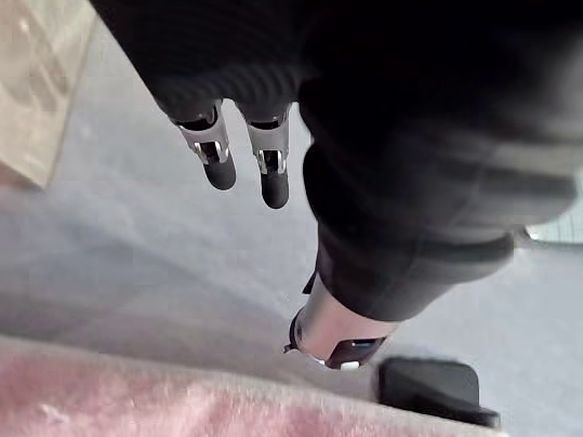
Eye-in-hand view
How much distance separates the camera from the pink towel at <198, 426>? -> 16.2 centimeters
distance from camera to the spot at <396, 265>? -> 7.0 centimeters
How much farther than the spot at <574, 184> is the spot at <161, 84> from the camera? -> 3.8 centimeters
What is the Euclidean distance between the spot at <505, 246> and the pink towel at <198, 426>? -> 16.6 centimeters
